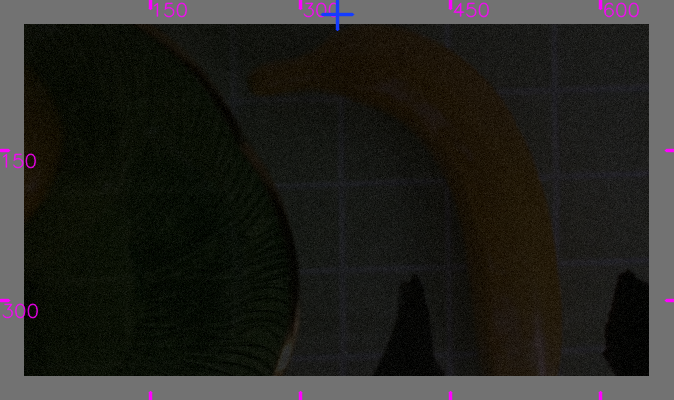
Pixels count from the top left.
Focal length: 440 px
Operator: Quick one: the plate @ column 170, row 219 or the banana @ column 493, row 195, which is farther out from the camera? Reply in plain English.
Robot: Of the banana @ column 493, row 195 and the plate @ column 170, row 219, the more distant from the viewpoint is the plate.
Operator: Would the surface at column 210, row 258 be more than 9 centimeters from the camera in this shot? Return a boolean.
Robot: True
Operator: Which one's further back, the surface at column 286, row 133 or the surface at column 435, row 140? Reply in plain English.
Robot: Between the surface at column 286, row 133 and the surface at column 435, row 140, the object deeper in the scene is the surface at column 286, row 133.
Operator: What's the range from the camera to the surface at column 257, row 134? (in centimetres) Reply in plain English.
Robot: From the lens, the surface at column 257, row 134 is about 20.7 centimeters away.
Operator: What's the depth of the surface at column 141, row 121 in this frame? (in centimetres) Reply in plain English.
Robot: The distance between the camera and the surface at column 141, row 121 comes out to 19.3 centimeters.
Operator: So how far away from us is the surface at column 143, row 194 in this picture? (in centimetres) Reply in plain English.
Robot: Seen from the camera, the surface at column 143, row 194 lies at a depth of 20.7 centimeters.
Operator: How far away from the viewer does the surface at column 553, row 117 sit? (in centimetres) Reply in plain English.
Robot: The distance between the lens and the surface at column 553, row 117 is 20.3 centimeters.
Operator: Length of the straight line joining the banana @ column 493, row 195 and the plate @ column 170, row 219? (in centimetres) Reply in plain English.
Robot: Measured in 3D, the distance from the banana @ column 493, row 195 to the plate @ column 170, row 219 is 14.3 centimeters.
